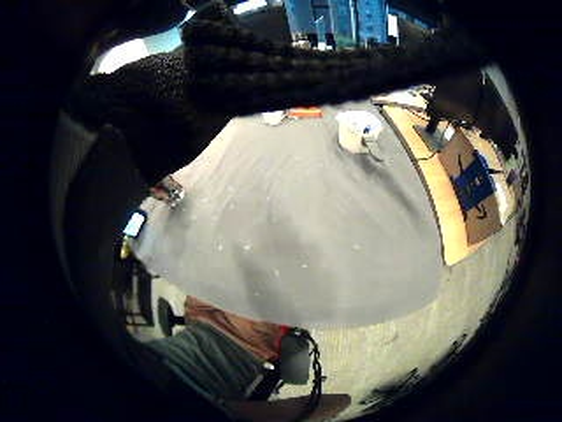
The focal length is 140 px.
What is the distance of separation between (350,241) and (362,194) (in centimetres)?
11.8

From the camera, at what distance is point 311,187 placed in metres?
0.32

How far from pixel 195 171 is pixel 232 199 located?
220 mm

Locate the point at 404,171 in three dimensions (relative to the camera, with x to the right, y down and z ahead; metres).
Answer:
(0.344, -0.059, 0.300)

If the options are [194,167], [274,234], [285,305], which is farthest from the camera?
[194,167]

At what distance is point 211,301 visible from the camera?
0.21 metres

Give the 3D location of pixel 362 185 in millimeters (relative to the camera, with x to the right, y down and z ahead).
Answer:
(193, -17, 303)

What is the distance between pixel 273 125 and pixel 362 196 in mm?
405

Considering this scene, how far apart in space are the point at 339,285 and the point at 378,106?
0.84m

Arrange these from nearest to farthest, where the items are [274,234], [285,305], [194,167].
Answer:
[285,305]
[274,234]
[194,167]

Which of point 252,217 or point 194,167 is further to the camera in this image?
point 194,167

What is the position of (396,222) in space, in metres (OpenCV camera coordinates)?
(0.249, 0.067, 0.241)

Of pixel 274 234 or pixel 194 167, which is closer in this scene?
pixel 274 234

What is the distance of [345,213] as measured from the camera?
276 mm

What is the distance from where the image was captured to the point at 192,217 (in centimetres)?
33.0

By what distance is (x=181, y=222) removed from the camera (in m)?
0.33

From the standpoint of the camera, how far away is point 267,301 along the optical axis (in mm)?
208

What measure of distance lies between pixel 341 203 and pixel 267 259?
0.20m

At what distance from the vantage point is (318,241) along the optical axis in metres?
0.26

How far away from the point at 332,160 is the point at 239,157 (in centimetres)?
28.7

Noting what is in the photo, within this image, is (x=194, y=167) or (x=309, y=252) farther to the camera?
(x=194, y=167)

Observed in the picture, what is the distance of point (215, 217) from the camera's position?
0.32 metres

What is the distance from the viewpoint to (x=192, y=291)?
224 mm
